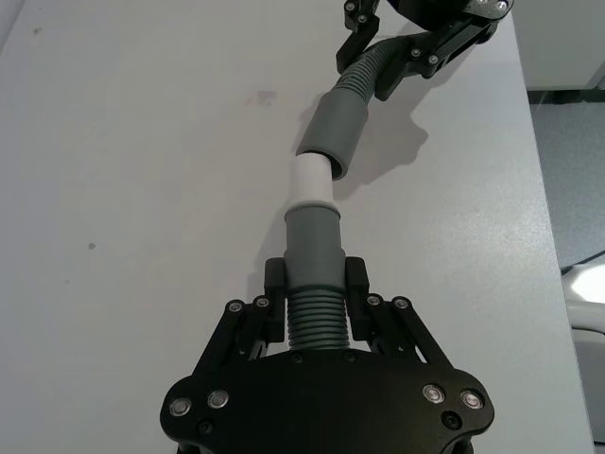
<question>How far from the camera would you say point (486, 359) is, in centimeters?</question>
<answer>22.3 centimeters.</answer>
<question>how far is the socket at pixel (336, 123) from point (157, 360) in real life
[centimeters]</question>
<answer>16.9 centimeters.</answer>
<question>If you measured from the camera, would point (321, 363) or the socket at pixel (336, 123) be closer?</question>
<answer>Point (321, 363).</answer>
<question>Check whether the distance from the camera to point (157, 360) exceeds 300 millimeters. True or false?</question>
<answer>False.</answer>
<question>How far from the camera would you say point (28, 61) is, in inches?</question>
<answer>13.9 inches.</answer>
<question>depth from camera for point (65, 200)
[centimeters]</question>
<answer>27.5 centimeters.</answer>
